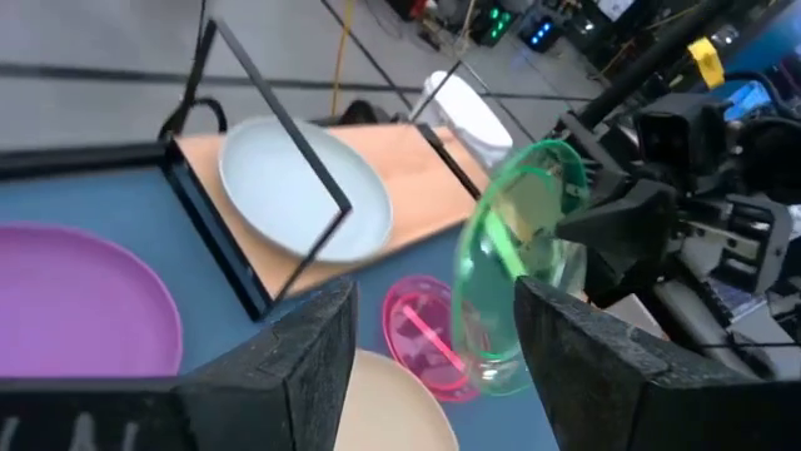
Input: how much further forward from fingertips to the purple plate at (90, 321)
Output: 16.1 centimeters
Input: Would the gripper have to move left or right to meet the purple plate at (90, 321)?
Output: left
Input: My hand camera: how far up or down to the purple plate at (90, 321) from my aim?
Output: 11.2 centimeters down
